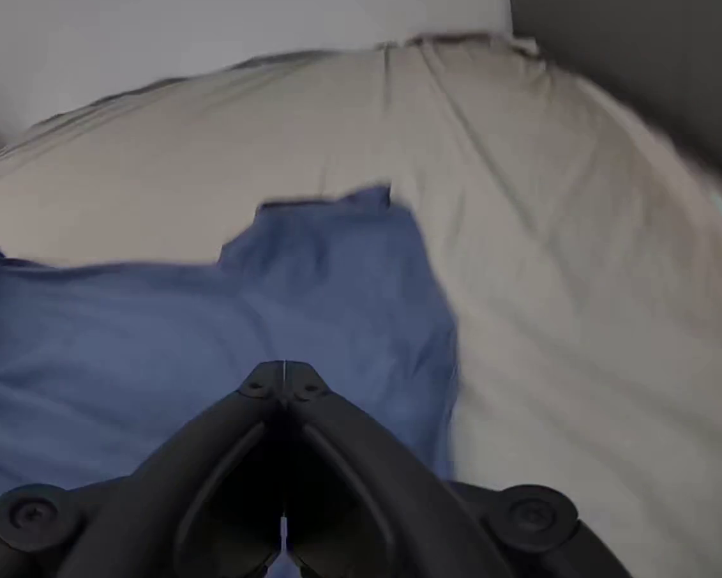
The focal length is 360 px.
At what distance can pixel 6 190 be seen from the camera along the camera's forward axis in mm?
553

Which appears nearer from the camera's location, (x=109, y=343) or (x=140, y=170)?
(x=109, y=343)

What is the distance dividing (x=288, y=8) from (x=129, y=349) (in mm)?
1080

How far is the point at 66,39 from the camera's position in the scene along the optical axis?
0.763 metres

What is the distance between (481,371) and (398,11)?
1.104m

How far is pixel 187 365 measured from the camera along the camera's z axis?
0.270 m

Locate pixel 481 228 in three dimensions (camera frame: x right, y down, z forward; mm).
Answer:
(125, -57, 363)

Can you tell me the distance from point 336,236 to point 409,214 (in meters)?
0.085

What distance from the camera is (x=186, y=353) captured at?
10.90 inches

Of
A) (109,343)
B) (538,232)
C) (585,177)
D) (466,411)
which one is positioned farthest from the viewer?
(585,177)

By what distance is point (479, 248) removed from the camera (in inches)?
13.58

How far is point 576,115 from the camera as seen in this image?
53.0 centimetres

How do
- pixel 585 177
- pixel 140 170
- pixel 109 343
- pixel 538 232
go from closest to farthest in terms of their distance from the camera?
1. pixel 109 343
2. pixel 538 232
3. pixel 585 177
4. pixel 140 170

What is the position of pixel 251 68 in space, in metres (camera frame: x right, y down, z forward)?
(-0.315, -0.665, 0.918)

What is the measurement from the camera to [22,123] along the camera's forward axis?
96.1 centimetres

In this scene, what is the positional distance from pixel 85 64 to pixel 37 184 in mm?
718

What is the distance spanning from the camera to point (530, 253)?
0.335 m

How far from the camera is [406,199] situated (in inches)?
15.86

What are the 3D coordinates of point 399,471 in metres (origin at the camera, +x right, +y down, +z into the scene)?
(0.009, 0.036, 0.067)

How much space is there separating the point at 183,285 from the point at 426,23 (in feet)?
3.605

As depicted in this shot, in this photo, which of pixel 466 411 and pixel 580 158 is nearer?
pixel 466 411

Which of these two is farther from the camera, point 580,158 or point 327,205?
point 580,158

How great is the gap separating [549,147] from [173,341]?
530 millimetres
